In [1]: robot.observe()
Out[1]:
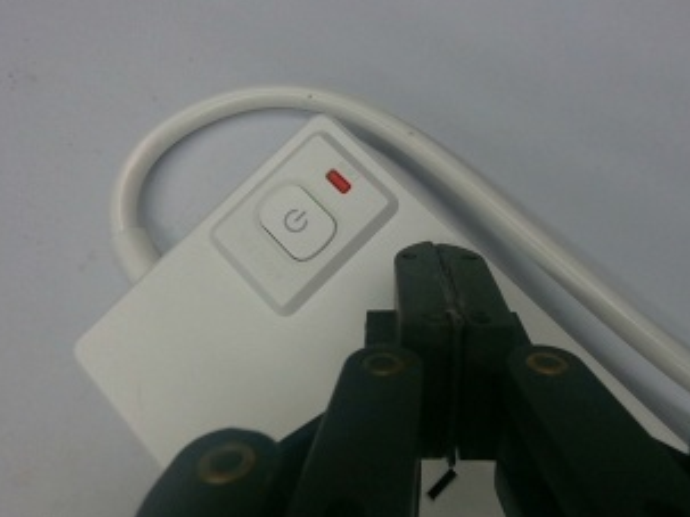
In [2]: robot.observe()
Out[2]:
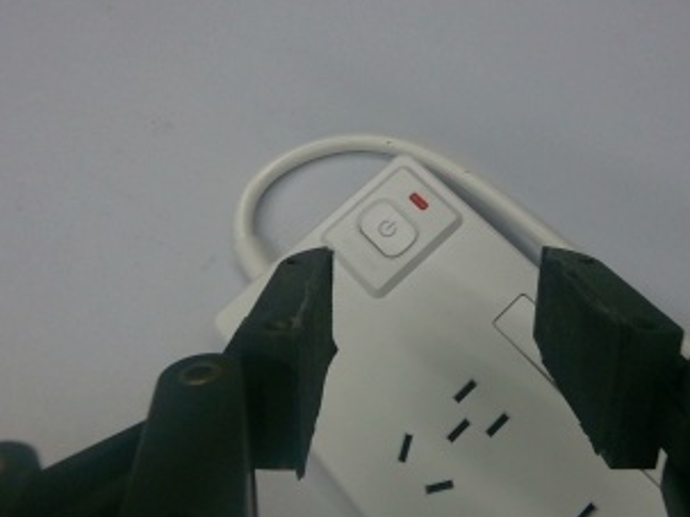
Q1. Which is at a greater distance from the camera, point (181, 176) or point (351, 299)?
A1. point (181, 176)

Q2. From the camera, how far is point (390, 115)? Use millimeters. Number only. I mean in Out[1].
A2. 138

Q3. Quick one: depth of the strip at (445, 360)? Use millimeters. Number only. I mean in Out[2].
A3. 142

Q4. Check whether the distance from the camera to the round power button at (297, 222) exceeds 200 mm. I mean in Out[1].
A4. no

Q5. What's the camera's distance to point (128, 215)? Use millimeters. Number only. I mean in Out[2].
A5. 207

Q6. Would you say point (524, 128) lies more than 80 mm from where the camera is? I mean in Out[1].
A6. yes

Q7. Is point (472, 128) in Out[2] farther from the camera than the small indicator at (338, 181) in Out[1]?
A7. yes

